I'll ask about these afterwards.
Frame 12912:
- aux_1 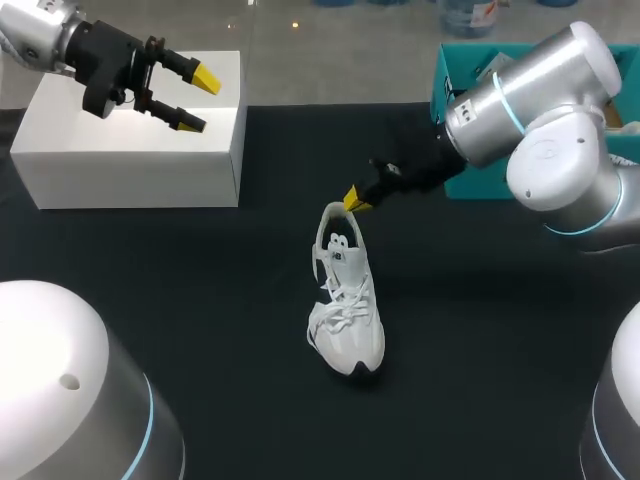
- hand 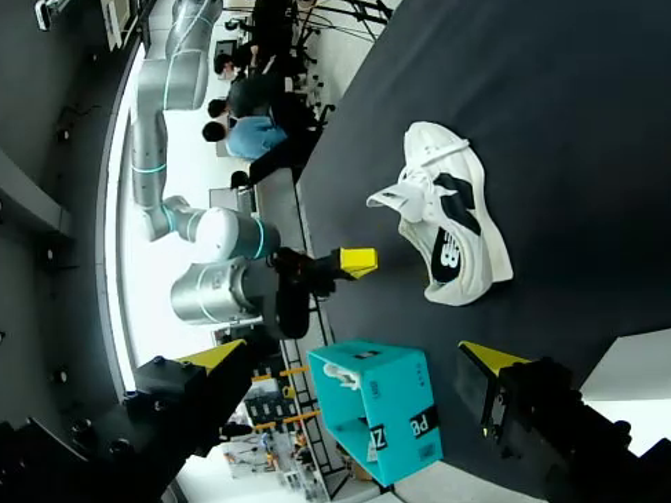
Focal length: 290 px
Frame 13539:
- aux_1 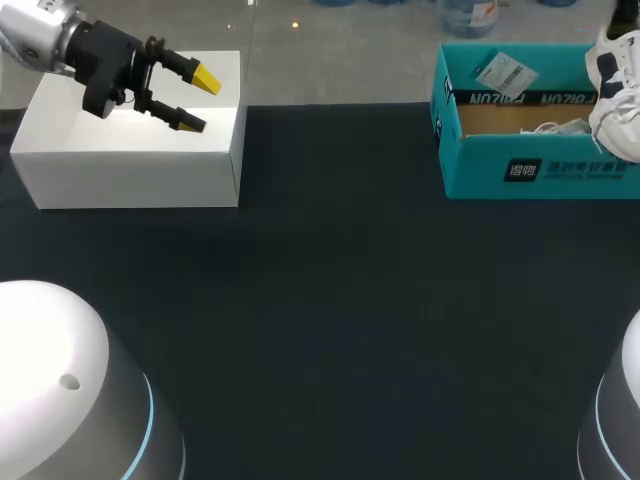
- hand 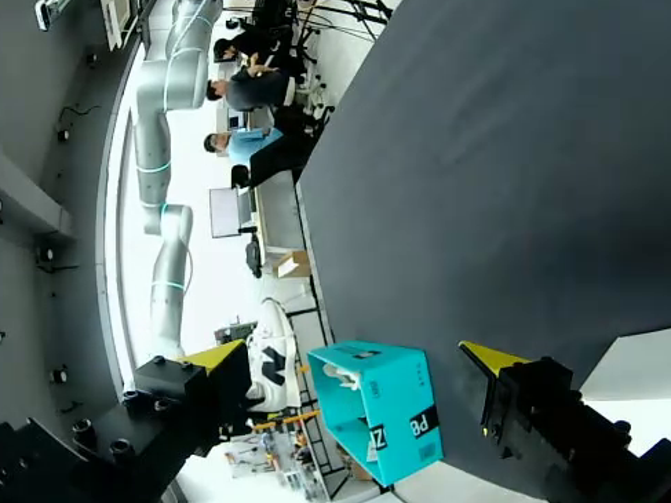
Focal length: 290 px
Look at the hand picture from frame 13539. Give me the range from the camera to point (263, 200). About 3.70 m.
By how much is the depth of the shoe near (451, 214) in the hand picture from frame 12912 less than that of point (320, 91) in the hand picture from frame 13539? 2.47 m.
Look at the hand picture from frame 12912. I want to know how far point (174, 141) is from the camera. About 3.28 m.
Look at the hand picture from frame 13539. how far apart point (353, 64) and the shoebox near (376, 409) About 2.48 m.
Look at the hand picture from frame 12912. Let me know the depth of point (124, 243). About 2.83 m.
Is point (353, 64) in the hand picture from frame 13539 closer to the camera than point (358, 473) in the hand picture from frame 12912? Yes.
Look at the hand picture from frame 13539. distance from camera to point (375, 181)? About 0.65 m.
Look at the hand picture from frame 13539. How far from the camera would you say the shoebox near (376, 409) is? About 0.50 m.
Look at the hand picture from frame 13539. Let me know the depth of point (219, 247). About 3.26 m.
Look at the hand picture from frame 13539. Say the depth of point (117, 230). About 2.78 m.
